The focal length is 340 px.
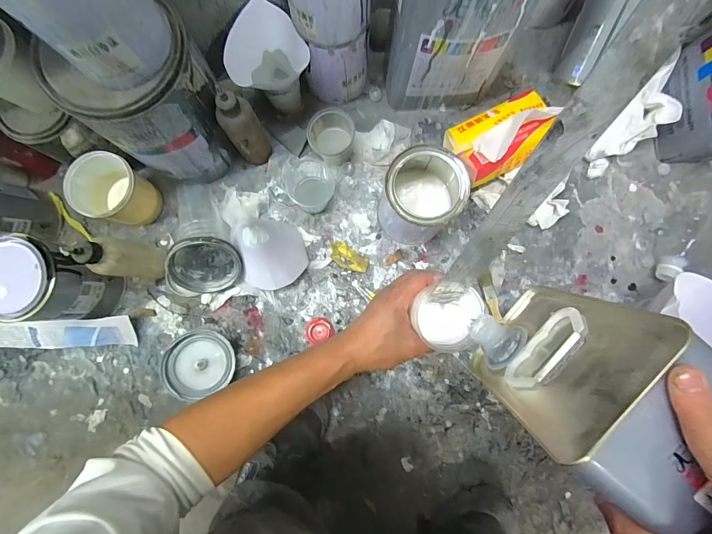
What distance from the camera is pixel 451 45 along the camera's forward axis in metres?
0.418

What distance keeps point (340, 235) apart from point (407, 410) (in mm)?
292

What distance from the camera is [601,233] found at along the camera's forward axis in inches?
21.79

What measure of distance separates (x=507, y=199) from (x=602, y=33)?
45.3 centimetres

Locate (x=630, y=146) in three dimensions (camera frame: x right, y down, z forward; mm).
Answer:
(443, -195, 544)

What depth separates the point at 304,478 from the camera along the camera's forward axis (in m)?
0.466

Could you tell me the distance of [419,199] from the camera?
507 mm

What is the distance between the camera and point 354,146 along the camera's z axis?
1.839 ft

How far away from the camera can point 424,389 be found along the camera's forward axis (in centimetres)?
52.1

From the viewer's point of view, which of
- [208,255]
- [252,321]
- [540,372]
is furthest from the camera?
[252,321]

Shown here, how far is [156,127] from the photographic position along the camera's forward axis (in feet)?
1.300

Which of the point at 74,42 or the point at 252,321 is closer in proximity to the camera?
the point at 74,42

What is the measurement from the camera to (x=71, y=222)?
1.773ft

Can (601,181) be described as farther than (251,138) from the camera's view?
Yes

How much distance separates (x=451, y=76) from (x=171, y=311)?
21.65 inches

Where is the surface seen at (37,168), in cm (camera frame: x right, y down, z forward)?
(-49.0, -15.1, 53.1)

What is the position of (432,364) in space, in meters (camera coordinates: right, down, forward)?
(0.119, 0.151, 0.525)

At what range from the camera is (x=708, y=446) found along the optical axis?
16.0cm

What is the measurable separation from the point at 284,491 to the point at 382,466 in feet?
0.679

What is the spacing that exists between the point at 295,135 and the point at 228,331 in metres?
0.335

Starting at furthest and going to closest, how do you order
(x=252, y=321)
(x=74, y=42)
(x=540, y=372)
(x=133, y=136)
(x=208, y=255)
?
(x=252, y=321), (x=208, y=255), (x=133, y=136), (x=74, y=42), (x=540, y=372)

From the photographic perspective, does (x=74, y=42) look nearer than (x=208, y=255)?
Yes

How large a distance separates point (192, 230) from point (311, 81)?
294 millimetres
